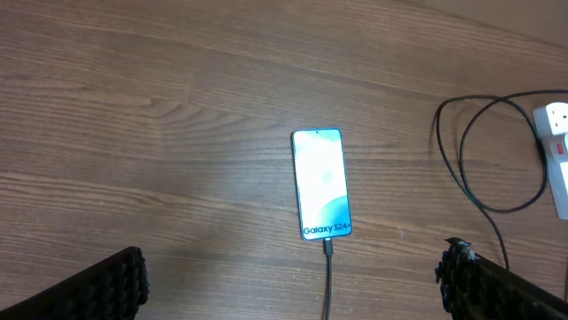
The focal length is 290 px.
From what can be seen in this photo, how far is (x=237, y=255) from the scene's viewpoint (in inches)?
15.31

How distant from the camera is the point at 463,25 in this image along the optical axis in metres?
0.517

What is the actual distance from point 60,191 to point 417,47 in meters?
0.572

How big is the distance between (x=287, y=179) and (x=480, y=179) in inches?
13.20

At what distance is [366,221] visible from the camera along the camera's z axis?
433 millimetres

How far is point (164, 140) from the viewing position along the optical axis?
0.387m

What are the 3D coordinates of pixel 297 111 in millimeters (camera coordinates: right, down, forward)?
(19, -73, 431)

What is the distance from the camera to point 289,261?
1.319 ft

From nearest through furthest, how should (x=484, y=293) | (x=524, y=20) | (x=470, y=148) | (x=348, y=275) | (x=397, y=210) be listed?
(x=484, y=293)
(x=348, y=275)
(x=397, y=210)
(x=470, y=148)
(x=524, y=20)

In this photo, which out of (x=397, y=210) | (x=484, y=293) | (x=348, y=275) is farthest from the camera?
(x=397, y=210)

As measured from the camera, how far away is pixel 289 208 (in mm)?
411

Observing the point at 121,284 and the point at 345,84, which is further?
the point at 345,84

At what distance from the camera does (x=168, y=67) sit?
15.74 inches

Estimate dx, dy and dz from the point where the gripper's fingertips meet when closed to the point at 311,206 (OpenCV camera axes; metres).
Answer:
(0.038, 0.031, 0.314)

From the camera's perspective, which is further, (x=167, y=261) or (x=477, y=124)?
(x=477, y=124)

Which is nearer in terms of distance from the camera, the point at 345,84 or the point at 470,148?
the point at 345,84

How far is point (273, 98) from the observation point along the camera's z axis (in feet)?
1.398

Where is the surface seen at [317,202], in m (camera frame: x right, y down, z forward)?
(0.046, 0.059, 0.412)

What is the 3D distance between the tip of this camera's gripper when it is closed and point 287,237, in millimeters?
319

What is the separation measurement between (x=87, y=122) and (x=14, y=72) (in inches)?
4.14

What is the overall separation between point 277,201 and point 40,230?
29.4 cm

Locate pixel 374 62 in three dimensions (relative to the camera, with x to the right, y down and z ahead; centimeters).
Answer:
(14.7, -16.0, 46.9)

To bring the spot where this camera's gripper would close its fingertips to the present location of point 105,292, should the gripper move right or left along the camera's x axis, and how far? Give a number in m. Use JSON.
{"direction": "left", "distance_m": 0.047}

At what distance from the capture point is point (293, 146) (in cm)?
41.6

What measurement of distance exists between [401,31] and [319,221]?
0.349 meters

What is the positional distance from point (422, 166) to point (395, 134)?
68mm

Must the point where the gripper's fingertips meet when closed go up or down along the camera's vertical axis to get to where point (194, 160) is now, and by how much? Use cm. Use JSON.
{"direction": "up", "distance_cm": 3.4}
